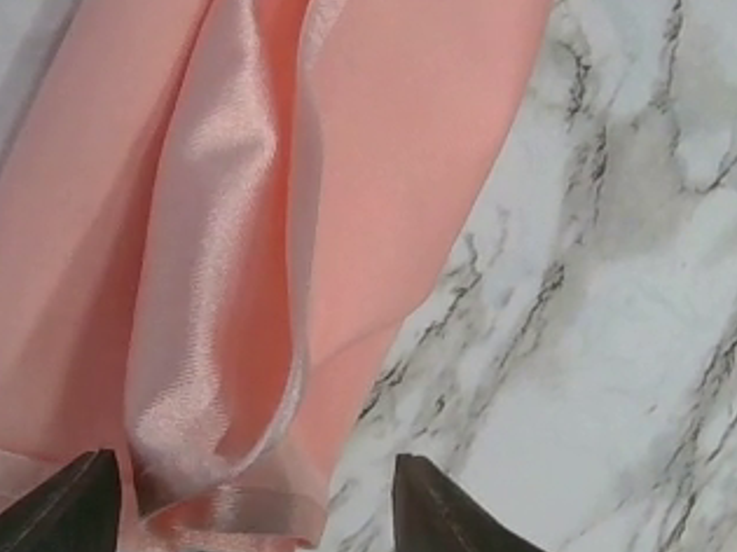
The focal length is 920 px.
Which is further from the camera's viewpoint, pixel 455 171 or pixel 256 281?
pixel 455 171

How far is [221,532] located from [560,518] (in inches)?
4.88

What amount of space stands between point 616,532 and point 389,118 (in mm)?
160

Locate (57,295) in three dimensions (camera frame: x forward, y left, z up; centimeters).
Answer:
(16.7, 5.8, -0.4)

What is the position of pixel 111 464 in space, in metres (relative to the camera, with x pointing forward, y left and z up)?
(0.134, 0.039, -0.028)

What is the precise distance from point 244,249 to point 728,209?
0.551 ft

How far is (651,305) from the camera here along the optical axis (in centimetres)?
26.6

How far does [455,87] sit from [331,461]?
85 mm

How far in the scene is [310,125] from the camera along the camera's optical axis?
0.171 metres

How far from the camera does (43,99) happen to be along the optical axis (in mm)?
168

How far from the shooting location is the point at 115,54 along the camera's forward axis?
17.0 centimetres

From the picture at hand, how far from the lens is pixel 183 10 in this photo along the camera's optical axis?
0.171 m

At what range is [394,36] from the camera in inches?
7.17

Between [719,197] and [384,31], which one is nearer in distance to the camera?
[384,31]

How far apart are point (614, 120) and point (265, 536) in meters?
0.139

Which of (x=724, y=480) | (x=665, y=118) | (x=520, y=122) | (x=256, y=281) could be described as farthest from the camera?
(x=724, y=480)

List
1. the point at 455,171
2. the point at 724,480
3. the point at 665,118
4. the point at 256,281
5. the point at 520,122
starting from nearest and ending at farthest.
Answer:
1. the point at 256,281
2. the point at 455,171
3. the point at 520,122
4. the point at 665,118
5. the point at 724,480

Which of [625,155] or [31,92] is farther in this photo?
[625,155]

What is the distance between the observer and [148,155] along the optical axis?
0.564 ft

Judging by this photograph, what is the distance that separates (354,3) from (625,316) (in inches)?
5.10

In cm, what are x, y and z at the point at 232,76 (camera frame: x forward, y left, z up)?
(16.6, 2.4, 3.5)

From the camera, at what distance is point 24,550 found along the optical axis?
94mm

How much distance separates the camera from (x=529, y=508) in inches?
10.16
